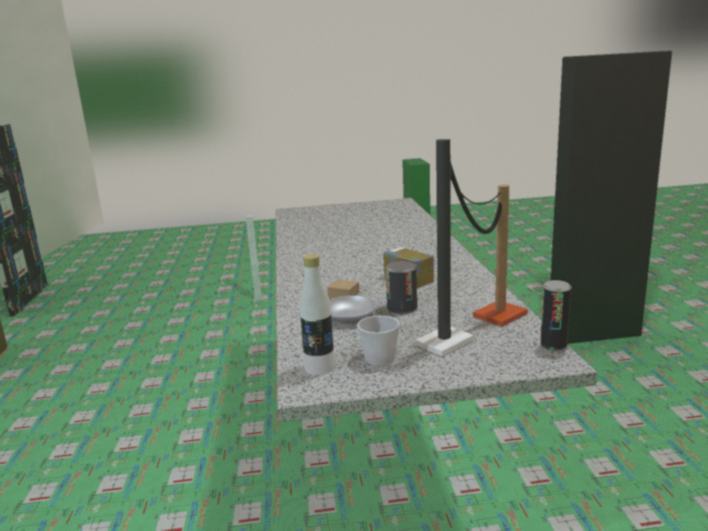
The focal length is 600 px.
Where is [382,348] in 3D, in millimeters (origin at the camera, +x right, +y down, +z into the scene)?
(56, 160, 1159)

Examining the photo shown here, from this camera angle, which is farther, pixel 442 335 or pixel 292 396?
pixel 442 335

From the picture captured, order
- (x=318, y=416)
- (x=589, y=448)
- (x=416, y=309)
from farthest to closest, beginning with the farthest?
(x=589, y=448)
(x=416, y=309)
(x=318, y=416)

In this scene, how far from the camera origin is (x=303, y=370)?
117.5 centimetres

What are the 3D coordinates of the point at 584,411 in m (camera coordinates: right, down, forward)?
(0.910, 0.578, 2.360)

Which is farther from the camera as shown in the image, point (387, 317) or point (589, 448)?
point (589, 448)

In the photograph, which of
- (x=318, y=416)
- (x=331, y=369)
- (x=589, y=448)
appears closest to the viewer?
(x=318, y=416)

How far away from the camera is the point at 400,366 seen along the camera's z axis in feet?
3.831

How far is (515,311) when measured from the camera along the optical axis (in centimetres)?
135.6

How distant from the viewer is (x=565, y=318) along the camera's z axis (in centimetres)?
117.0

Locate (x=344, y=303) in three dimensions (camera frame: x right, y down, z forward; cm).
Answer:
(-2.3, 9.4, 145.6)

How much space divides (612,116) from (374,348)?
6.447ft

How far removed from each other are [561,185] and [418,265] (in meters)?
1.461

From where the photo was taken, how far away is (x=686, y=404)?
7.790 ft

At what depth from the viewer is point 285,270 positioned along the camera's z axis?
69.52 inches

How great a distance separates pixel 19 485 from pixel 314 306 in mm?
1656

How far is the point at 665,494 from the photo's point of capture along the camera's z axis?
6.236 feet

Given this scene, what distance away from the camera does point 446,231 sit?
1163 millimetres

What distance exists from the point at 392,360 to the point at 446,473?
3.421ft

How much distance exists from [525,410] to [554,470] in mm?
375

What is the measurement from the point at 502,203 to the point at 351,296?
425mm

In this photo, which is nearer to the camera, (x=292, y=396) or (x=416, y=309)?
(x=292, y=396)

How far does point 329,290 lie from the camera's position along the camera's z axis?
5.002 feet
